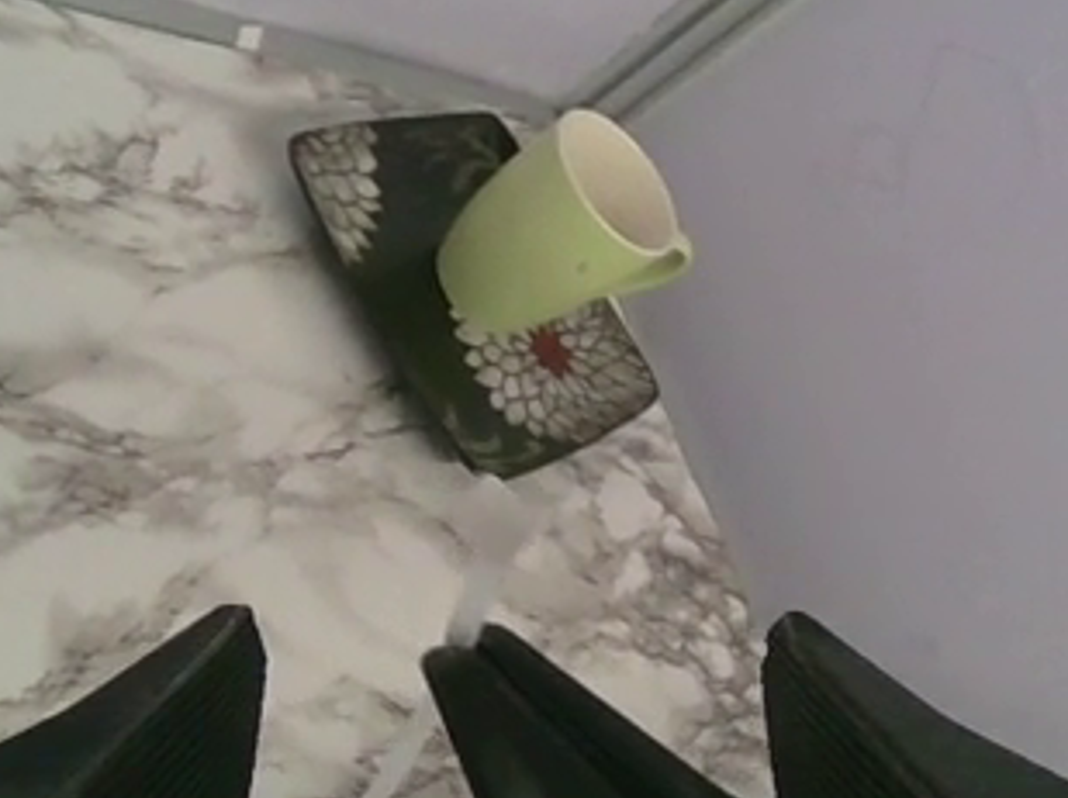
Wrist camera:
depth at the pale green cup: 63 centimetres
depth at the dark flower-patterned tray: 70 centimetres
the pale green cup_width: 8 centimetres
